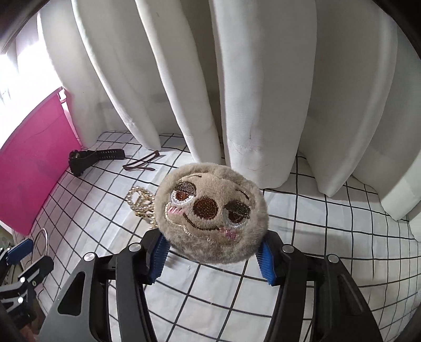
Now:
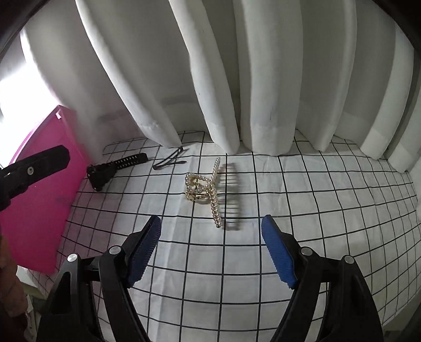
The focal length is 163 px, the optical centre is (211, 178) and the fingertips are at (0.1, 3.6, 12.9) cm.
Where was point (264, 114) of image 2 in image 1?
[242, 131]
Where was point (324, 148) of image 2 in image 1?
[332, 192]
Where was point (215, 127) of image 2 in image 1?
[186, 137]
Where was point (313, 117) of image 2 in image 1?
[325, 148]
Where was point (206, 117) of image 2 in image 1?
[178, 122]
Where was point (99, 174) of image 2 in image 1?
[80, 160]
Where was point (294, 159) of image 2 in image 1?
[284, 199]
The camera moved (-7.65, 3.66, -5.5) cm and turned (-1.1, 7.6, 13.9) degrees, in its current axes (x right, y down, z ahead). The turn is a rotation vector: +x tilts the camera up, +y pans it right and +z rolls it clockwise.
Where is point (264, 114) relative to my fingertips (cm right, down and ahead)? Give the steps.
Match in image 1: (242, 131)
Lens distortion: too large to triangulate
Depth ≈ 20.4 cm
Right of the camera ≈ 7.4 cm
Down from the camera ≈ -8.9 cm
Offset = (right, down, depth) - fingertips = (7.4, -8.9, 20.4) - (0.1, 3.6, 12.9) = (7.3, -12.5, 7.5) cm
Would closing now pinch that exact spot? no
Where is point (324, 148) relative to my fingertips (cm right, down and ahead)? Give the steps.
Match in image 1: (332, 192)
Lens distortion: too large to triangulate
Depth ≈ 25.2 cm
Right of the camera ≈ 21.6 cm
Down from the camera ≈ -5.8 cm
Offset = (right, down, depth) - fingertips = (21.6, -5.8, 25.2) - (0.1, 3.6, 12.9) = (21.5, -9.4, 12.3) cm
Would closing now pinch that exact spot? no
